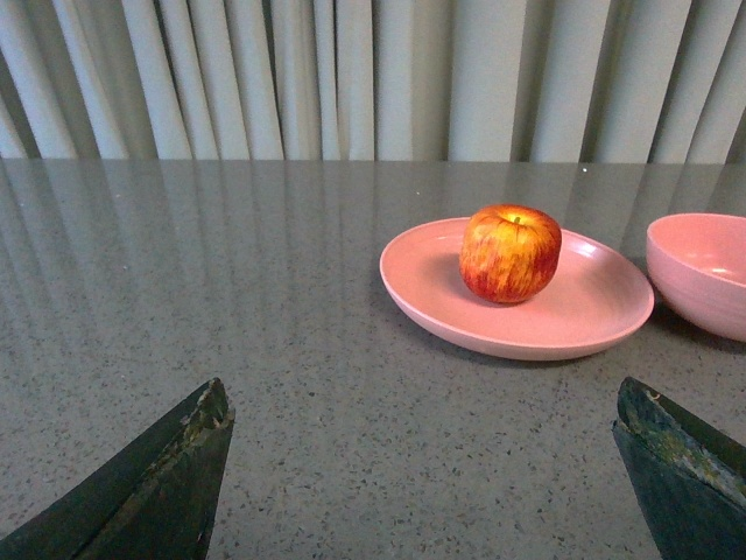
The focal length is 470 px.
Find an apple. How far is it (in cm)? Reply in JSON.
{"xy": [508, 257], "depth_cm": 30.8}
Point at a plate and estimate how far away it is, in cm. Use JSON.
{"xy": [597, 300], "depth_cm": 34.5}
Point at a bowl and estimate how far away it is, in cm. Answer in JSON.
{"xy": [695, 251], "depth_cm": 37.4}
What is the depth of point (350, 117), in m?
0.688
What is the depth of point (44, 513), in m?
0.064
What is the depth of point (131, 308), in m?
0.347
